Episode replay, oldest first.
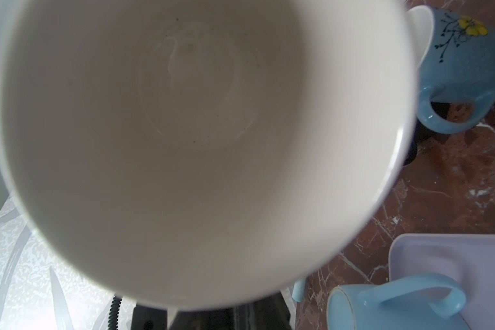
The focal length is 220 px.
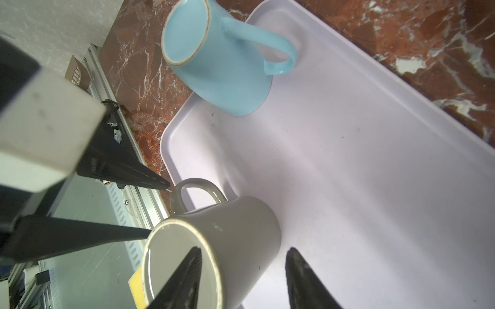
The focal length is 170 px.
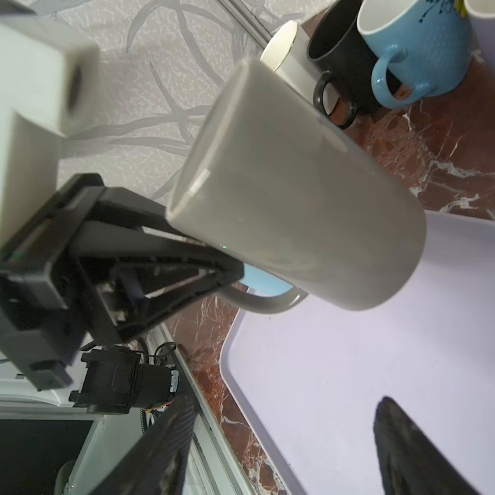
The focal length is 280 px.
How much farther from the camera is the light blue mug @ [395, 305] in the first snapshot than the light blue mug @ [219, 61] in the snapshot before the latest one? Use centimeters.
6.3 cm
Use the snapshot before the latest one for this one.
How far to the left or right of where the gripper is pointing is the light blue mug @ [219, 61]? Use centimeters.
Left: 1.6 cm
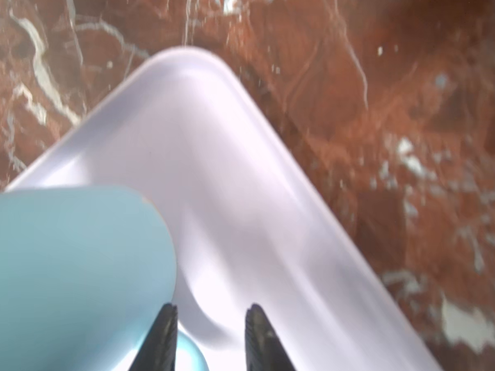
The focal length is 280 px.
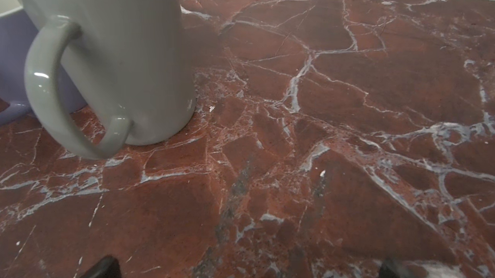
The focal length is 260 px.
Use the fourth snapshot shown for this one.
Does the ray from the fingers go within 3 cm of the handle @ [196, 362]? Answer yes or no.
No
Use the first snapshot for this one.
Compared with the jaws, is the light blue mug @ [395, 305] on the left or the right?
Right
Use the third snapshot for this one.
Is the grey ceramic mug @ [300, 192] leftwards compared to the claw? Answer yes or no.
No
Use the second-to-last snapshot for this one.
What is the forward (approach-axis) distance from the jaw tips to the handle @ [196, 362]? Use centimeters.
~1.7 cm
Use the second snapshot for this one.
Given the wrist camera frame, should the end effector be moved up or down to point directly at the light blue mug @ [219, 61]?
Up
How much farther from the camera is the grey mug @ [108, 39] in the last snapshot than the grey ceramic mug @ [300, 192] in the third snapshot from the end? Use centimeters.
2.1 cm
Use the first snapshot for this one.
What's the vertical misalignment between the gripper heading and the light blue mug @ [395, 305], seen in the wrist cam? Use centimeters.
Down: 14.3 cm
